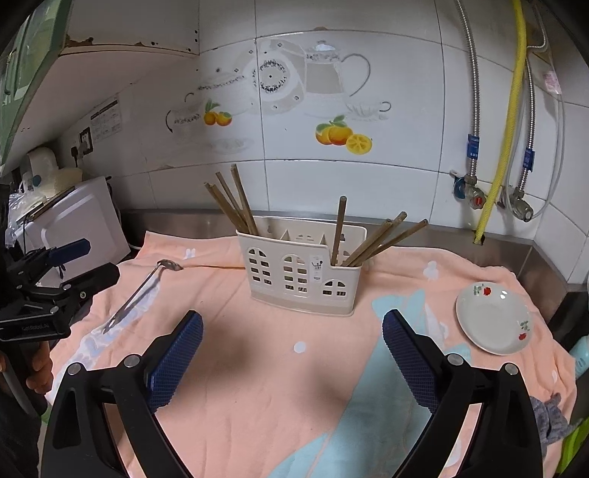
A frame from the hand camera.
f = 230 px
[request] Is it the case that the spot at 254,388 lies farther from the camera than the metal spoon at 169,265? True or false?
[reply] false
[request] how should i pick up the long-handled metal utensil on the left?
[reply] grip it around the middle of its thin handle and lift it gently.
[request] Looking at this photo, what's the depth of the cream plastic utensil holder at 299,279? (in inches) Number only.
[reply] 14.0
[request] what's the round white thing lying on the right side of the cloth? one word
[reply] plate
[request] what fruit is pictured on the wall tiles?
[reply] oranges with green leaves
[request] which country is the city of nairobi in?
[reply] kenya
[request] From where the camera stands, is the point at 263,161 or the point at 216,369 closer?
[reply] point at 216,369
